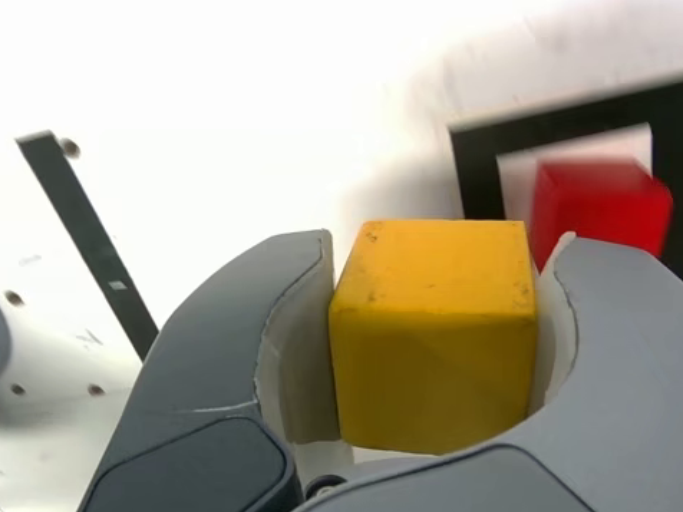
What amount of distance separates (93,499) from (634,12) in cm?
23.3

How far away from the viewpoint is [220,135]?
249 millimetres

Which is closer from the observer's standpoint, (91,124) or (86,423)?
(91,124)

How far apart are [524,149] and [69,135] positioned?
0.660 ft

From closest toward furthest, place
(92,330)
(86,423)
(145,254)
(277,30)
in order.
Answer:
(277,30) → (145,254) → (92,330) → (86,423)

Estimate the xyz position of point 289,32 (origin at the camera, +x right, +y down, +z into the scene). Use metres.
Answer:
(-0.021, -0.088, 0.226)

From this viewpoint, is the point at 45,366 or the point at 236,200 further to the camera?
the point at 45,366

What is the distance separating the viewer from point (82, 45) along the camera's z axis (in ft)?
0.778

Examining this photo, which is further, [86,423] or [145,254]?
[86,423]

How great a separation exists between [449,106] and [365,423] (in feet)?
0.514

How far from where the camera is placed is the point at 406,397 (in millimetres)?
111

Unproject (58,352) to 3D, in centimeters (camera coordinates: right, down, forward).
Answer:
(-16.3, 5.5, 32.0)

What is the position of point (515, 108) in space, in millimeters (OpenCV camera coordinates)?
(71, -60, 231)

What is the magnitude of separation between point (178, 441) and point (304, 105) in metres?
0.189

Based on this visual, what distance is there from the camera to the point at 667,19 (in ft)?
0.689

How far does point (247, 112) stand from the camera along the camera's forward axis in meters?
0.243

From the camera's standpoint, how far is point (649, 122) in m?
0.227

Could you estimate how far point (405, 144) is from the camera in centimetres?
24.2

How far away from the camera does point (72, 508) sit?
1.278 ft

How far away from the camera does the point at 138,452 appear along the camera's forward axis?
0.071m

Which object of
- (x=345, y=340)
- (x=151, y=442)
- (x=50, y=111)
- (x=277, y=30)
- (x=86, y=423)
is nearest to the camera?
(x=151, y=442)

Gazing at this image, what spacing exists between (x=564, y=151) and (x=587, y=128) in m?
0.012
